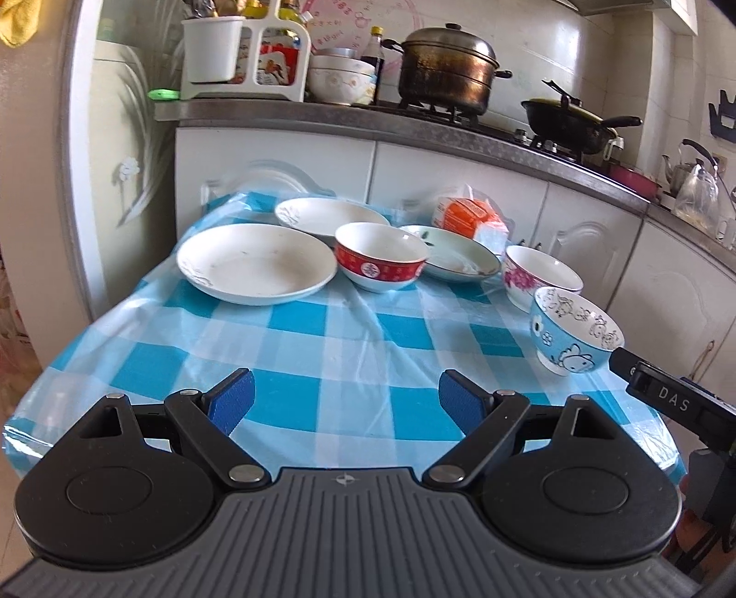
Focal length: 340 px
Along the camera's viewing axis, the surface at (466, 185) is 59.8 cm out.
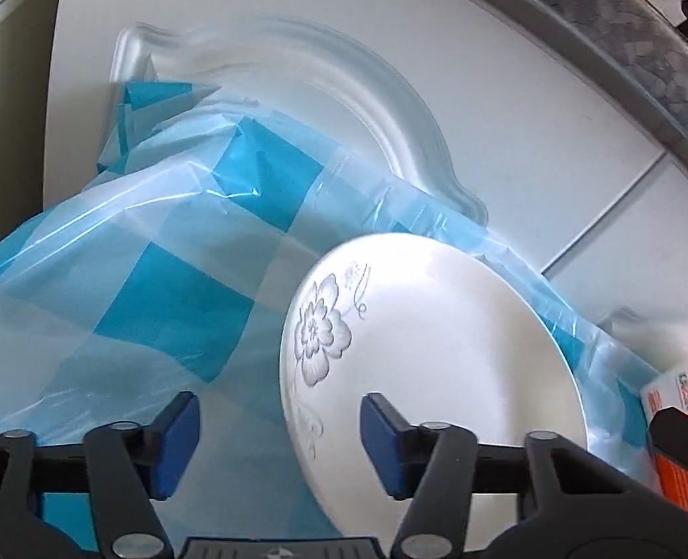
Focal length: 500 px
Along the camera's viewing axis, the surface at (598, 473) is 7.8 cm out.
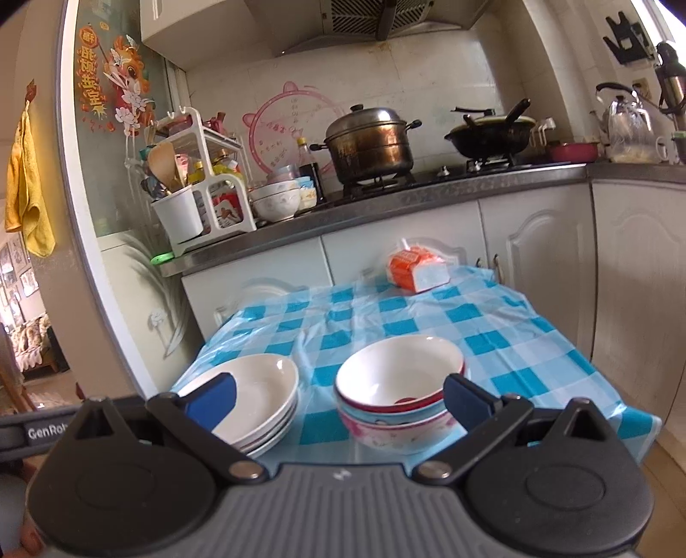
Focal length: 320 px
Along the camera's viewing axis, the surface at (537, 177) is 65.5 cm out.
